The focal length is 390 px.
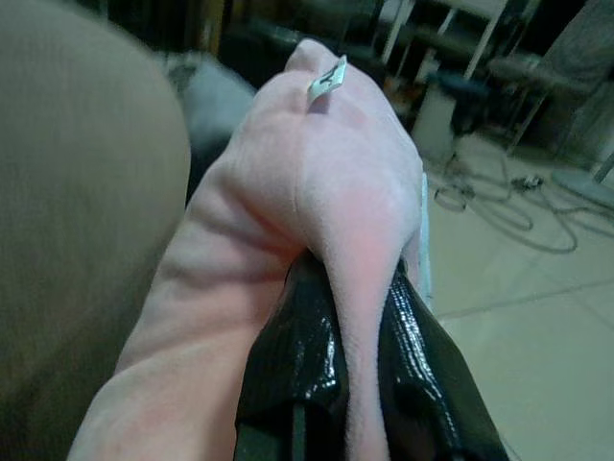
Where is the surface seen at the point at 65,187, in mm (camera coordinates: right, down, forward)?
(-115, -19, 187)

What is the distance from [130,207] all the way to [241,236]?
0.126m

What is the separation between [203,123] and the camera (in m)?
0.380

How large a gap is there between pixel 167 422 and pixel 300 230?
0.054m

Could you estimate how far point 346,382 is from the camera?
0.059 m

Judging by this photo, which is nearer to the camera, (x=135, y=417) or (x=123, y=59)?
(x=135, y=417)

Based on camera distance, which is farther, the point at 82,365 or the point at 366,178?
the point at 82,365

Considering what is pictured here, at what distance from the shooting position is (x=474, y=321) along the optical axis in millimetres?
830

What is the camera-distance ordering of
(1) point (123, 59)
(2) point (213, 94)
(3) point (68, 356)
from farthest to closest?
1. (2) point (213, 94)
2. (1) point (123, 59)
3. (3) point (68, 356)

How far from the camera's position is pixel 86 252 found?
179mm

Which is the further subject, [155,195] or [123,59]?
[123,59]

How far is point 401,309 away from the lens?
0.064m

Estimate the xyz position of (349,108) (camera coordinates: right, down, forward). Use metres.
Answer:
(0.013, -0.039, 0.127)

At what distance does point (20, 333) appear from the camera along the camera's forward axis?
14.7 centimetres

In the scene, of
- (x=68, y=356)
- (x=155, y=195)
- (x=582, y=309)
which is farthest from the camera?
(x=582, y=309)

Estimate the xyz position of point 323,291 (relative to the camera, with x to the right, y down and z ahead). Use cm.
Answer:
(0.3, 1.1, 6.7)

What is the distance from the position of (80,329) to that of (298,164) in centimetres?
13.2

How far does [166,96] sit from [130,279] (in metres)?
0.219

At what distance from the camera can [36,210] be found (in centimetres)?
17.2

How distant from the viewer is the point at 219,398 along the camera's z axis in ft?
0.289

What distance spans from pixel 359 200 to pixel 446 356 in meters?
0.033

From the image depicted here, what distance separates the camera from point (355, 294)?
0.065m

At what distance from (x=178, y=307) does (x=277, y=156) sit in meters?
0.052
